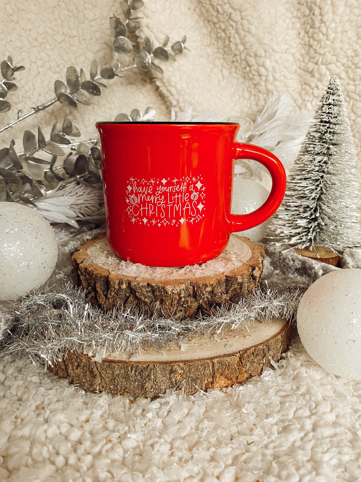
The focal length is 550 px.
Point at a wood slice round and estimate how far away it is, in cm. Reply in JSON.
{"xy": [180, 364], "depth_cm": 32.3}
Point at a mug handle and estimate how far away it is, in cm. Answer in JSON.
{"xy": [273, 194], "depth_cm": 37.7}
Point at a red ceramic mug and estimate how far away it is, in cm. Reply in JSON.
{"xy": [177, 190], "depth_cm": 34.4}
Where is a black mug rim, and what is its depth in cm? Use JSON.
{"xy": [169, 123], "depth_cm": 33.2}
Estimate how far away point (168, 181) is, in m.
0.343
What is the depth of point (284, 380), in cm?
34.1
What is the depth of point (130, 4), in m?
0.448
